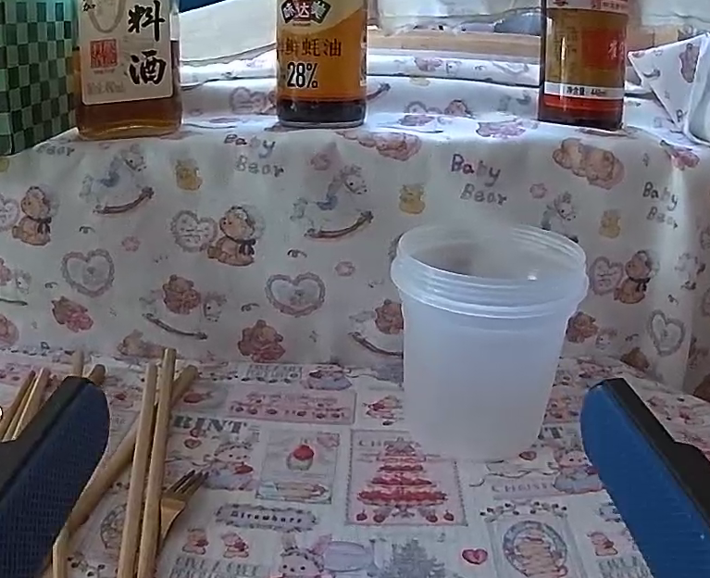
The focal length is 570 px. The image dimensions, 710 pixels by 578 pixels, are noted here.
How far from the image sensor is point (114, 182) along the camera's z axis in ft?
1.045

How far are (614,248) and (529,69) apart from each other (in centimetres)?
18.1

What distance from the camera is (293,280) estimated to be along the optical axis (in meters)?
0.346

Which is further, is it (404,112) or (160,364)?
(404,112)

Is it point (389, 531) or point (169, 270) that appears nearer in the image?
point (389, 531)

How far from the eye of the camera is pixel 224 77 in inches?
16.00

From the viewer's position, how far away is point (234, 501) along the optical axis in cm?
25.1

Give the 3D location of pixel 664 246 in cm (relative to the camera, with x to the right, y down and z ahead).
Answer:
(20.8, -2.3, 34.1)

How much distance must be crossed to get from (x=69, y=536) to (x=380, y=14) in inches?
12.95

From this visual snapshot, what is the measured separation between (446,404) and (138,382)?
194mm

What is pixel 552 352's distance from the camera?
261mm

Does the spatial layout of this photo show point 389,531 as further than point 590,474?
No

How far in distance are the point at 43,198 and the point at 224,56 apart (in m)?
0.165

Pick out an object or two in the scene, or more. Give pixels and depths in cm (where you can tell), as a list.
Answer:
- clear plastic cup (485, 343)
- gold fork (179, 495): 24.8 cm

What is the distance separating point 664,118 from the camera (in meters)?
0.401

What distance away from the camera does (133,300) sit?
345 millimetres

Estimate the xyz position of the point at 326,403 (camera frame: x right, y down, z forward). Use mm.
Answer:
(-17, 68, 333)

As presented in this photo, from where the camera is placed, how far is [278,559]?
0.718 feet
